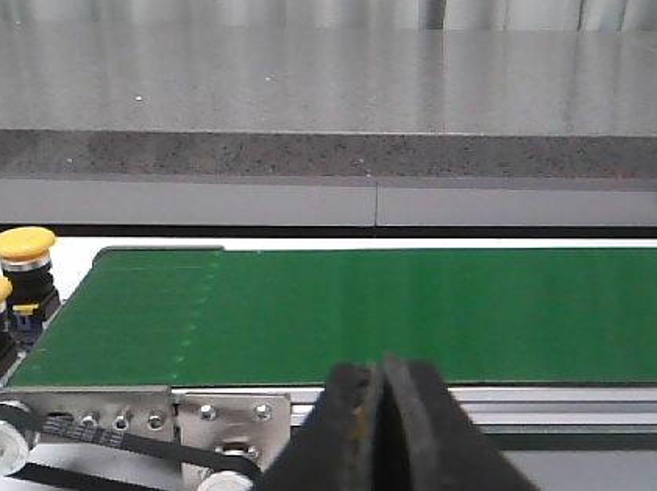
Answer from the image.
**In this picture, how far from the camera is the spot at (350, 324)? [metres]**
0.396 metres

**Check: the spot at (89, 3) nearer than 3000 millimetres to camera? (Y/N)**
Y

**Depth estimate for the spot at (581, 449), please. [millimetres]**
404 millimetres

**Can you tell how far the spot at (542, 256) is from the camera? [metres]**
0.467 metres

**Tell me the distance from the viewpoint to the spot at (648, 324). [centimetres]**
38.6 centimetres

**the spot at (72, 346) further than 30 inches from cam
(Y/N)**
N

